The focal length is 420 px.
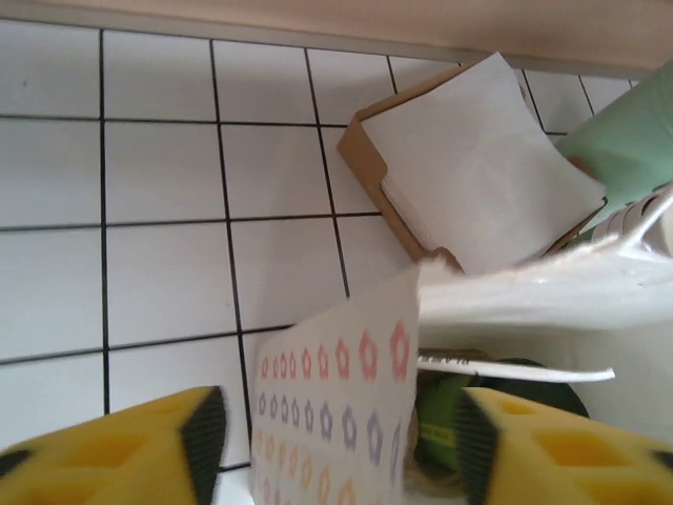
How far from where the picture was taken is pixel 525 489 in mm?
62

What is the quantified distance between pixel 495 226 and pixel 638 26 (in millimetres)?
423

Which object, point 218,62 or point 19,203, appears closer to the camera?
point 19,203

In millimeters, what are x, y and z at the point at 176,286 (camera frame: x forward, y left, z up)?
(339, 129, -26)

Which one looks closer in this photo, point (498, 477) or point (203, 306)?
point (498, 477)

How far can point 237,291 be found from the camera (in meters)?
0.353

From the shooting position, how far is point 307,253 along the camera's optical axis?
0.382 metres

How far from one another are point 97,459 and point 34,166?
1.151ft

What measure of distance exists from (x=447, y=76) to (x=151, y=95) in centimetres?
29.8

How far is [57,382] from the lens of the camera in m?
0.296

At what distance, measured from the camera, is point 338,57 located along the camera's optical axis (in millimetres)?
463

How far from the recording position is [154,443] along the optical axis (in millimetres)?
67

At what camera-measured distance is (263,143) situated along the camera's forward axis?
40.3 cm

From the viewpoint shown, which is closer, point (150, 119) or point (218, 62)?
point (150, 119)

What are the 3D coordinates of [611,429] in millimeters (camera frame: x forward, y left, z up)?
(71, -48, -30)

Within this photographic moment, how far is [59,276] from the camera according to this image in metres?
0.317

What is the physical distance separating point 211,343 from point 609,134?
0.438m
